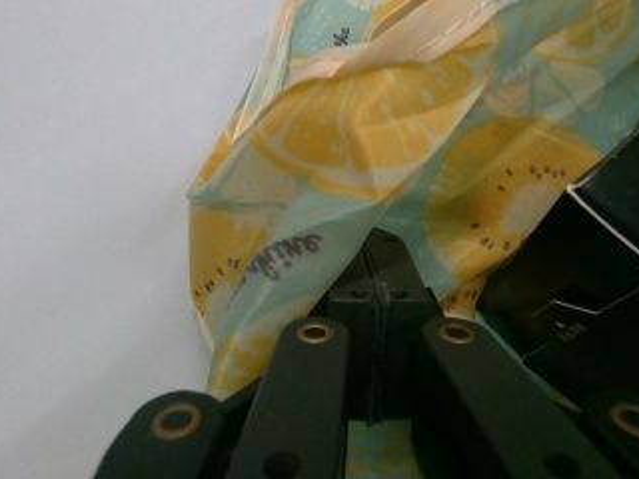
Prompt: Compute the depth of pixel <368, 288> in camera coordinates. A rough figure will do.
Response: 8 cm

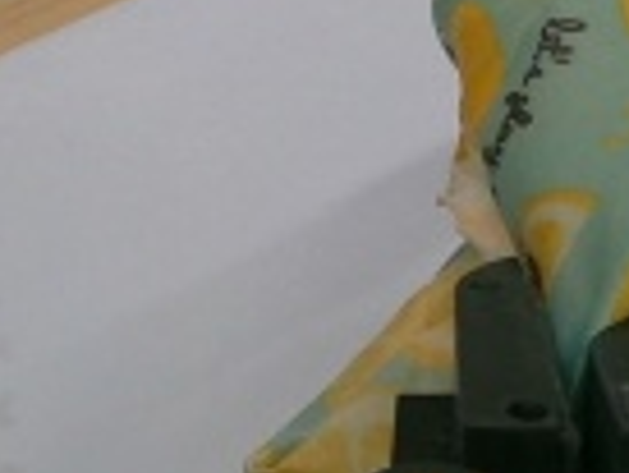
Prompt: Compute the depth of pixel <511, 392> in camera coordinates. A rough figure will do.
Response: 8 cm

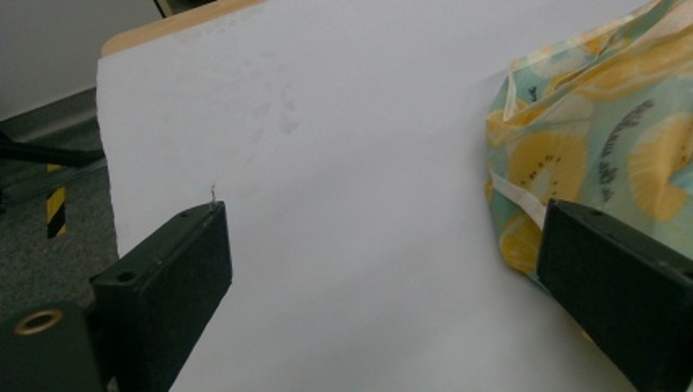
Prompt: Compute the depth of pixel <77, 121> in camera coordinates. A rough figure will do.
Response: 120 cm

